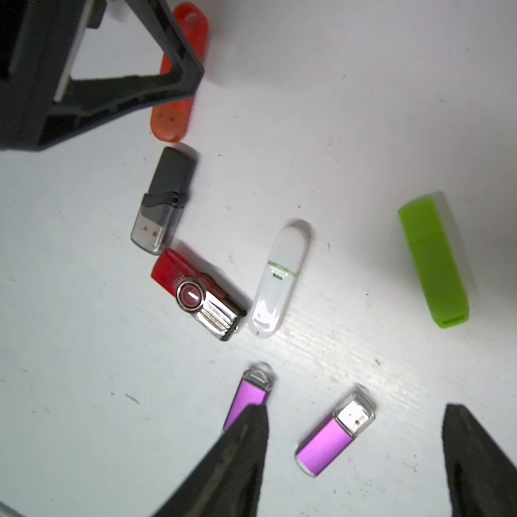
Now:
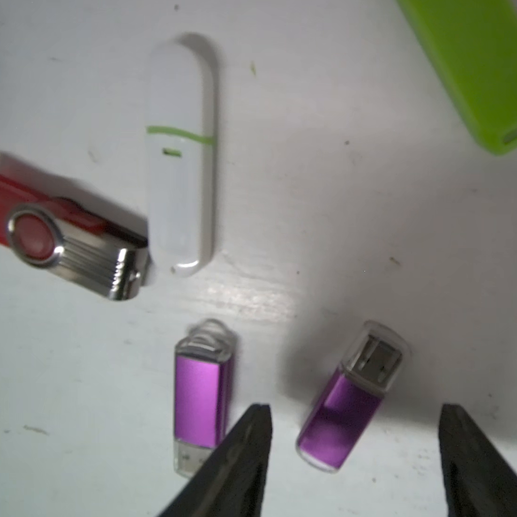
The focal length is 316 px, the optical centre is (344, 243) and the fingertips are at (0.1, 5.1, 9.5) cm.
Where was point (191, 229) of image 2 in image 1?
[275, 316]
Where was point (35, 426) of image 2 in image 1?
[132, 396]
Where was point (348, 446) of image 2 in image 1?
[325, 463]
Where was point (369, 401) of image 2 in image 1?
[344, 438]
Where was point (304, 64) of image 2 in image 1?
[354, 251]
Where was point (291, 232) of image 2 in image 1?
[325, 329]
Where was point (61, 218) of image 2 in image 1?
[207, 289]
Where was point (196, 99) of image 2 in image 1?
[297, 255]
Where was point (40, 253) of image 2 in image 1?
[190, 305]
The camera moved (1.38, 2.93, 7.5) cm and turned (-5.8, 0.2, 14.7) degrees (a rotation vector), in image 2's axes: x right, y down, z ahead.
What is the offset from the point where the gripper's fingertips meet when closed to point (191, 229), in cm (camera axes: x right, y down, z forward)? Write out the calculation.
Same point in image 1: (275, 316)
Lens distortion: small
With the camera's turn undone = (275, 316) rotated by (5.8, -0.2, -14.7) degrees = (292, 298)
Parallax in x = 292 - 191 = 101 px
Pixels from centre = 292 - 344 = -52 px
Depth = (focal length * move right - pixels from centre * move ahead) / parallax = (316 * 1.38 - (-52) * 7.5) / 101 = (436.08 - (-390)) / 101 = 826.08 / 101 = 8.2 cm
Right of the camera = (x - centre x) * depth / focal length = (191 - 344) * 8.2 / 316 = -4.0 cm
Down from the camera = (y - centre y) * depth / focal length = (229 - 243) * 8.2 / 316 = -0.4 cm
From the fingertips = (right, down, depth) - fingertips = (-4.0, -0.4, 8.2) - (0.1, 5.1, 9.5) = (-4.1, -5.5, -1.3) cm
Between the fingers? no
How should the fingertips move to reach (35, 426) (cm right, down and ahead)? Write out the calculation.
Same point in image 1: (132, 396)
Lens distortion: small
With the camera's turn undone = (132, 396) rotated by (5.8, -0.2, -14.7) degrees = (181, 404)
Parallax in x = 181 - 35 = 146 px
Pixels from centre = 181 - 344 = -163 px
Depth = (focal length * move right - pixels from centre * move ahead) / parallax = (316 * 1.38 - (-163) * 7.5) / 146 = (436.08 - (-1222.5)) / 146 = 1658.58 / 146 = 11.4 cm
Right of the camera ≈ -11.2 cm
Down from the camera ≈ 6.2 cm
From the fingertips = (right, down, depth) - fingertips = (-11.2, 6.2, 11.4) - (0.1, 5.1, 9.5) = (-11.3, 1.1, 1.9) cm
Between the fingers? no
